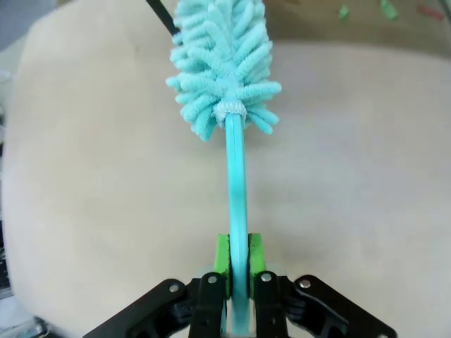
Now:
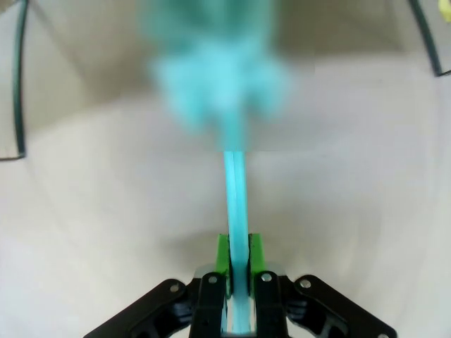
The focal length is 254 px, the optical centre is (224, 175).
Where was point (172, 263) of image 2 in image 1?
[320, 153]
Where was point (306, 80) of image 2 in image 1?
[404, 59]
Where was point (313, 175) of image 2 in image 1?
[409, 110]
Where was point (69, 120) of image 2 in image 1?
hidden
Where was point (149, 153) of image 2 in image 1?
[315, 76]
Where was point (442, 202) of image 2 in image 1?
out of view
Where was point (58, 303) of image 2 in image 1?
[180, 195]
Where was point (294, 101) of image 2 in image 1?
[398, 68]
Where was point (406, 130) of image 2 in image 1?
out of view
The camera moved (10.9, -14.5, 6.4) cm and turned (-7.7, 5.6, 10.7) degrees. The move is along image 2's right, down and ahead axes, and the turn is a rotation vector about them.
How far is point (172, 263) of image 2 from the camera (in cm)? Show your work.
In image 1: (320, 153)
Lens distortion: too large to triangulate
Depth by eye: about 19.3 cm
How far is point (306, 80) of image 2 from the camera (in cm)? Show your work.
In image 1: (404, 59)
Lens distortion: too large to triangulate
Depth by eye: about 16.8 cm
